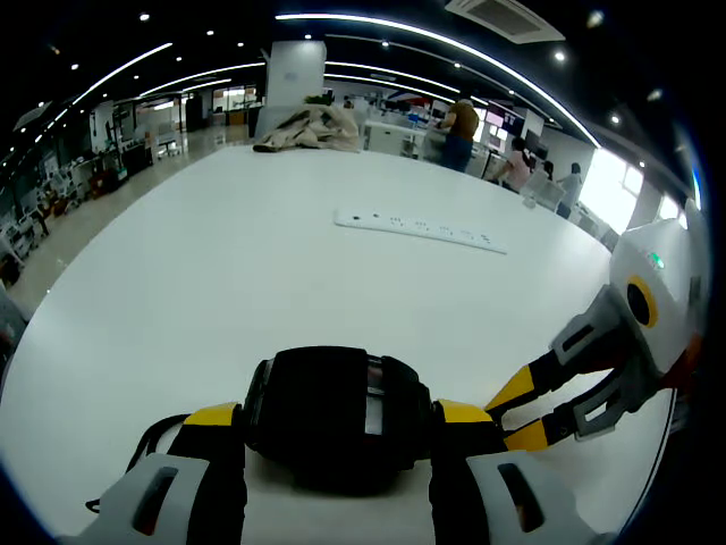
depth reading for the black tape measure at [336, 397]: 0.069 metres
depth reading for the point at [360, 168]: 0.567 metres
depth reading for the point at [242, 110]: 4.342 metres
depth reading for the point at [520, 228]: 0.476 metres
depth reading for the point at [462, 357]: 0.190 metres
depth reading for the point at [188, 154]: 3.371 metres
